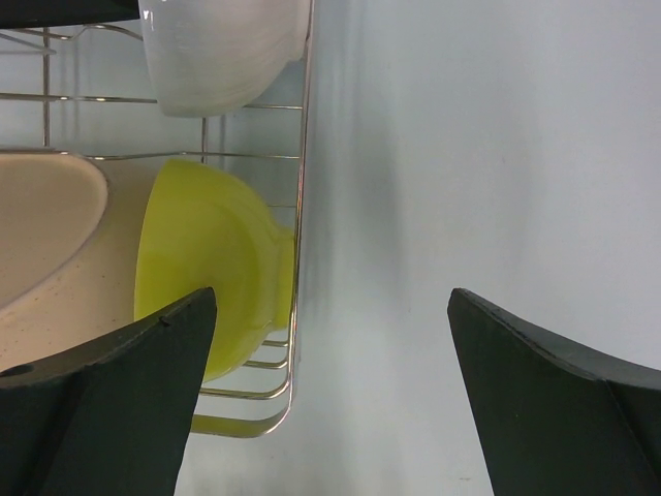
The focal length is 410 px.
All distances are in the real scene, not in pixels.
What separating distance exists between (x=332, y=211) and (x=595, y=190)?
17.2cm

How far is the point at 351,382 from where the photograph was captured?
281 millimetres

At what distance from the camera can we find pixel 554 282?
263mm

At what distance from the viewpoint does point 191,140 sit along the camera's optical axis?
0.926 ft

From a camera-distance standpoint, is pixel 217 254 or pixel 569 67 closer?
pixel 217 254

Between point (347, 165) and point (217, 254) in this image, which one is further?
point (347, 165)

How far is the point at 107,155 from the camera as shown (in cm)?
28.8

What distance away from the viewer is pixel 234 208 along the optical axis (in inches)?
7.04

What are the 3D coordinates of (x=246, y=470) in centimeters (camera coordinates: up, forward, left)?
(-16.8, 29.4, 6.2)

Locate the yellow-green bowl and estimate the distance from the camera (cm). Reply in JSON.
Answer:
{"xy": [207, 279], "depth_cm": 17.0}

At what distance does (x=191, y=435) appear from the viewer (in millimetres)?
298

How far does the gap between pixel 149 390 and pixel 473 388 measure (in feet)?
0.306

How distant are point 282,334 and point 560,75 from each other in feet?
0.819

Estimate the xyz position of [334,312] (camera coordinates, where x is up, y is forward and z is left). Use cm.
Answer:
(-4.7, 27.9, -0.3)

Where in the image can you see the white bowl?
(222,52)

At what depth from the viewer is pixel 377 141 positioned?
0.884ft

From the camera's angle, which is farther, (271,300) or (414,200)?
(414,200)

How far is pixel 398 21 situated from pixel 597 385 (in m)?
0.262

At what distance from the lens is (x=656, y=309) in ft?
0.846
